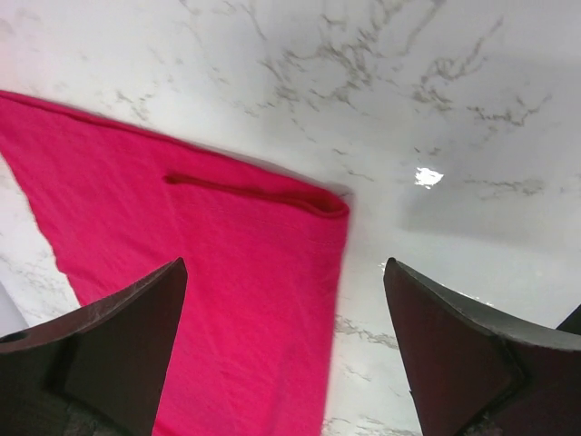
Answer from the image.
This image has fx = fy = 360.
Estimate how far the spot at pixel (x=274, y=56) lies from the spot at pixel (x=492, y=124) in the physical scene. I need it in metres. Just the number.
0.089
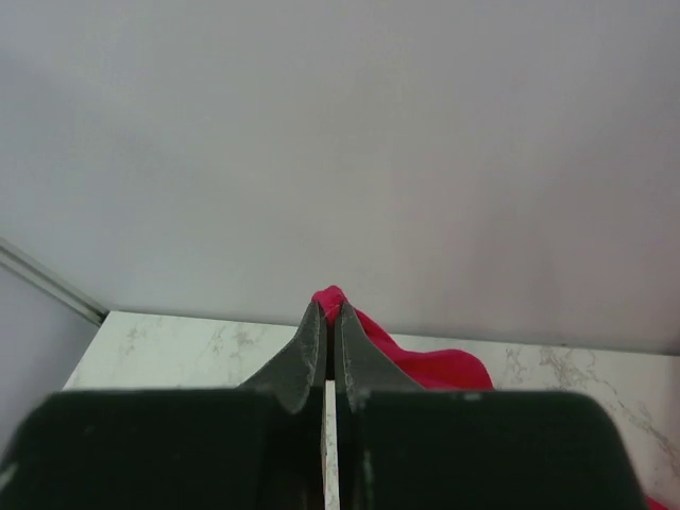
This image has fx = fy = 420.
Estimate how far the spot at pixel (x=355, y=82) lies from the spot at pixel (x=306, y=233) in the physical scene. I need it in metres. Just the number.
0.180
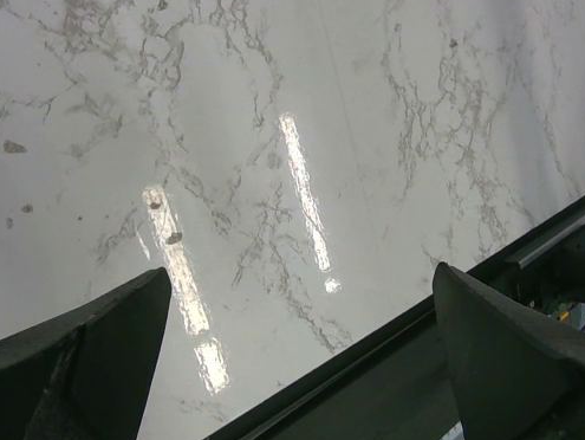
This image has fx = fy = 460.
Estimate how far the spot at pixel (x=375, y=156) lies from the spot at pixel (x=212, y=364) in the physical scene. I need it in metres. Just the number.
0.216
